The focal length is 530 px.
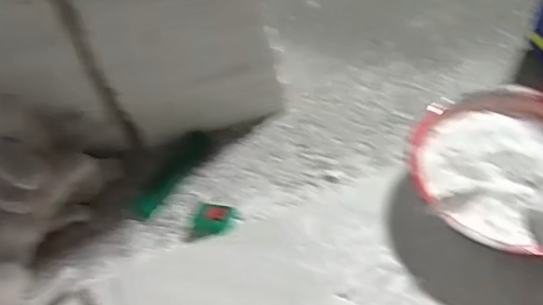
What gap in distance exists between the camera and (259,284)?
16.75 inches

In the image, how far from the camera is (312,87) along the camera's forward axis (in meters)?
0.575

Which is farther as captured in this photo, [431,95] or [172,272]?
[431,95]

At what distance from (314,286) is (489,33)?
377mm

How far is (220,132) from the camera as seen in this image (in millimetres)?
550

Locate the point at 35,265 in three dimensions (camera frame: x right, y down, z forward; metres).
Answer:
(-0.201, 0.097, 0.469)

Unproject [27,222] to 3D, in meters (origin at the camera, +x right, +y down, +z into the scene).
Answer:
(-0.205, 0.060, 0.465)

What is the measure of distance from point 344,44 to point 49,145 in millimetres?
332

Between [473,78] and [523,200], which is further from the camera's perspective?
[473,78]

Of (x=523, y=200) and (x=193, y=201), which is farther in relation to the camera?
(x=193, y=201)

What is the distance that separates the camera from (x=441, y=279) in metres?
0.412

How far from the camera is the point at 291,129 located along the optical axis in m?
0.542

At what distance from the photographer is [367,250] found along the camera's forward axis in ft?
1.424

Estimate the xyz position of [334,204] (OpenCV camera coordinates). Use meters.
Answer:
(0.056, 0.047, 0.470)

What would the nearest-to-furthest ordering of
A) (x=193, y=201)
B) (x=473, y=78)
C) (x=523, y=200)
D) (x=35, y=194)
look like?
1. (x=523, y=200)
2. (x=35, y=194)
3. (x=193, y=201)
4. (x=473, y=78)

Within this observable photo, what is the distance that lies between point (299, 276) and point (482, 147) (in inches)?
7.51

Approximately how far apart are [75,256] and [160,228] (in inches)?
2.93

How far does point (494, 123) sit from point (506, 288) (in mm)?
147

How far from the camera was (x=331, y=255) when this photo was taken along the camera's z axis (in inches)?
17.12

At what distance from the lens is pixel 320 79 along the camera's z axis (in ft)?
1.904

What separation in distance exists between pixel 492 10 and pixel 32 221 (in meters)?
0.545

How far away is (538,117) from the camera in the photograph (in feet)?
1.484

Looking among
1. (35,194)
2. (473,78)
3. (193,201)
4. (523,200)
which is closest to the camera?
(523,200)
